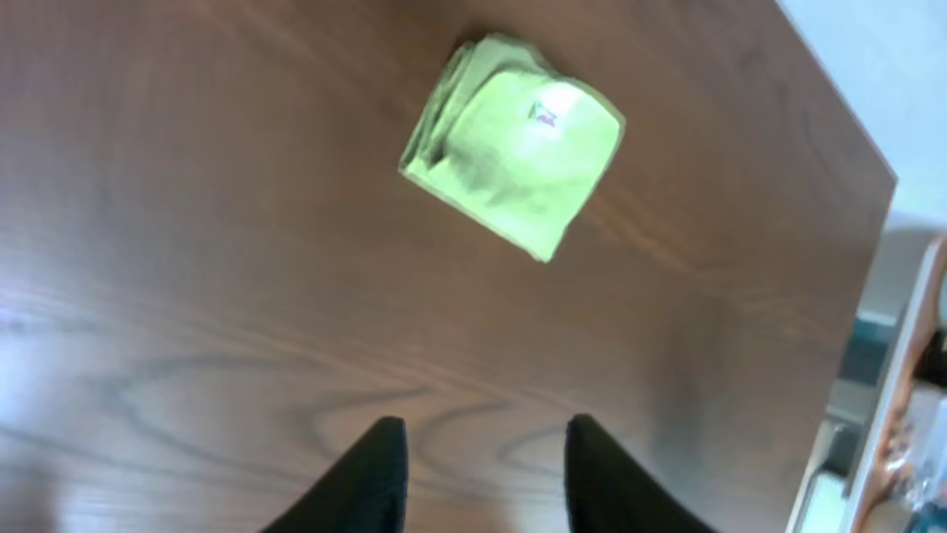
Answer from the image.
The teal cloth at pixel 514,141 measures 14.2 cm across.
The depth of the teal cloth at pixel 514,141 is 34.2 cm.
